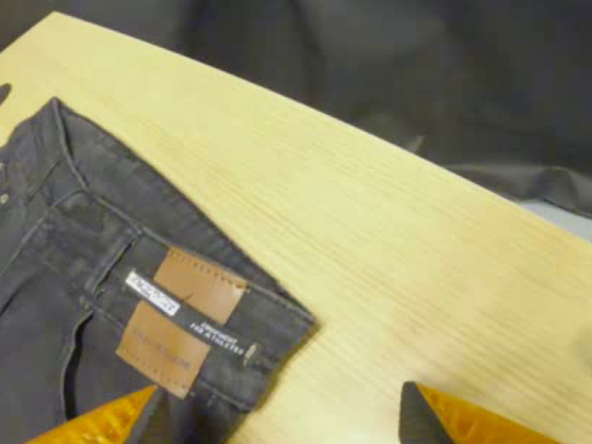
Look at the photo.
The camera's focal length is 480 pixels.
| sensor-to-worktop near [395, 251] distance | 19.5 cm |
| sensor-to-jeans near [29, 312] distance | 23.1 cm |
| sensor-to-point at [327, 100] distance | 96.1 cm |
| sensor-to-point at [202, 23] distance | 66.8 cm |
| sensor-to-point at [510, 90] distance | 82.7 cm |
| sensor-to-point at [440, 234] distance | 19.3 cm |
| farther from camera (the point at [440, 118] vs the point at [102, 121]) | The point at [440, 118] |
